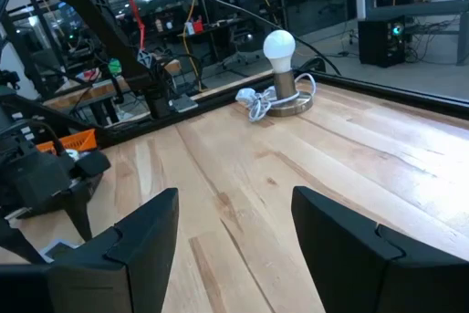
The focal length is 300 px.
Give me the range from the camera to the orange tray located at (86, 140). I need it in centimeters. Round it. 59 cm
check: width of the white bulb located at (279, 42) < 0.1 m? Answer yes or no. yes
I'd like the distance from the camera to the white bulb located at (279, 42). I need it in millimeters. 573 mm
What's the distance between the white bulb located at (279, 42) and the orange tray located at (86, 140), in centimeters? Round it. 42 cm
